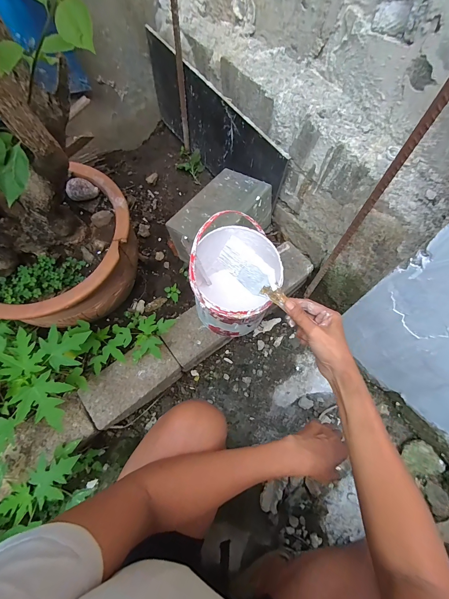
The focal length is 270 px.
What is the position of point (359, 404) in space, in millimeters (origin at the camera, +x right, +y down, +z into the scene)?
(168, 131, 340)

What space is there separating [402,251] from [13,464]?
84.7 centimetres

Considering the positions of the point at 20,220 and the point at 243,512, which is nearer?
the point at 20,220

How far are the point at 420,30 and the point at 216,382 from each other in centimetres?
77.5

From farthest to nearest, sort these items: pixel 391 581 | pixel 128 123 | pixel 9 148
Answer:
pixel 128 123
pixel 9 148
pixel 391 581

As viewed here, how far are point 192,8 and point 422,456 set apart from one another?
127.0 centimetres

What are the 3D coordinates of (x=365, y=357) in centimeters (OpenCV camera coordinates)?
(35.7, 14.7, 69.2)

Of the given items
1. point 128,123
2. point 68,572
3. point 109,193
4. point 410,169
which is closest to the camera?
point 68,572

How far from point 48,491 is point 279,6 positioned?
1044 mm

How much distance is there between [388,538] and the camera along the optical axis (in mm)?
280

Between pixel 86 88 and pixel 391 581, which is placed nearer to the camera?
pixel 391 581

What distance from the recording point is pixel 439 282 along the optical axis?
1.329 ft

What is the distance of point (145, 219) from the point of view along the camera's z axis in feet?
2.869

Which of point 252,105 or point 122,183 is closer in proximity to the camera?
point 252,105

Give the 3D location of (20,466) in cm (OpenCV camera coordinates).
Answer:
(-40.4, 33.0, 54.1)

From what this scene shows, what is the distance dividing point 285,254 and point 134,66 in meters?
0.749

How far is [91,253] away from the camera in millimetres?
595

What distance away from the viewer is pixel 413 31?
16.15 inches

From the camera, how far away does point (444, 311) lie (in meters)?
0.427

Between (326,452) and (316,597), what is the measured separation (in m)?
0.178

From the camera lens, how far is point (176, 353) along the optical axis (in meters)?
0.637

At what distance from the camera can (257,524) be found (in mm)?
621

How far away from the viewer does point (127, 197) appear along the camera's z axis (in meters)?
0.899
